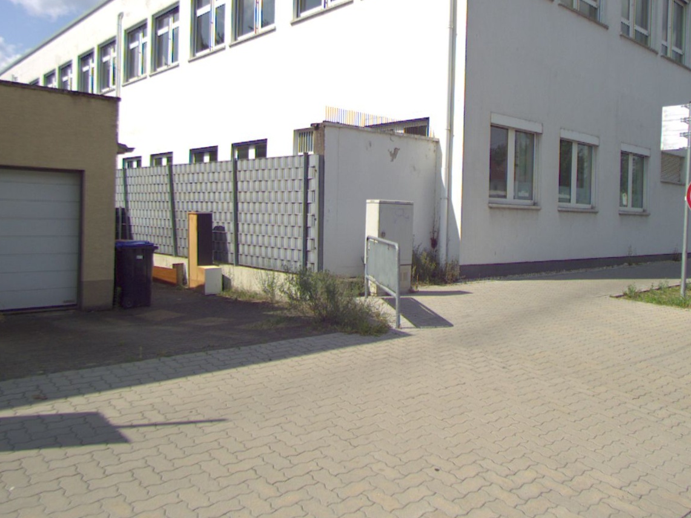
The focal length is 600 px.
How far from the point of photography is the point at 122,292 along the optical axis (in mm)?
10078

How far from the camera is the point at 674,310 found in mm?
8810

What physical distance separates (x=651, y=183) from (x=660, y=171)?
575mm

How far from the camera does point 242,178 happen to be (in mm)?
11807

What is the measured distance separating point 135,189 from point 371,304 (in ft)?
31.7

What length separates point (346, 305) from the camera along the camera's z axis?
7.05m

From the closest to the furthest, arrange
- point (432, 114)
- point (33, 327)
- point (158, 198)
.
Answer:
point (33, 327)
point (432, 114)
point (158, 198)

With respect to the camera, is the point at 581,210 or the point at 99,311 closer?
the point at 99,311

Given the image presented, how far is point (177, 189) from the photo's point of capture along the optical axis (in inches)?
536

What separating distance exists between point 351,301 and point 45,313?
4.65m

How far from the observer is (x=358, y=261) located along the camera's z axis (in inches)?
423

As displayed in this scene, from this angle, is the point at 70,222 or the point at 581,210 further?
the point at 581,210

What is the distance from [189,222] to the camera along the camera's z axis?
12512 millimetres

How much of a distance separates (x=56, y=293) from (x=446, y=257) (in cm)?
690

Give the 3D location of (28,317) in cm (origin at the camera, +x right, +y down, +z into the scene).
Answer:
(-456, 80, 885)

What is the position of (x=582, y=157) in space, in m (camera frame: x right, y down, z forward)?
(6.68, -2.75, 16.65)

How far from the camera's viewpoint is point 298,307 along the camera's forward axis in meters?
7.60

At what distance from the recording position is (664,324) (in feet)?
25.1

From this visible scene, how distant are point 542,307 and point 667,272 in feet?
24.8

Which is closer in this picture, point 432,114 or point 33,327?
point 33,327

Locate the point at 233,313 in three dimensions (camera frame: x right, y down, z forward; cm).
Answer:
(-167, 78, 913)

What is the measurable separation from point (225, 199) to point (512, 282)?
5.91 meters

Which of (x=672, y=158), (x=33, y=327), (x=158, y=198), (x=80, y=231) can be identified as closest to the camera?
(x=33, y=327)
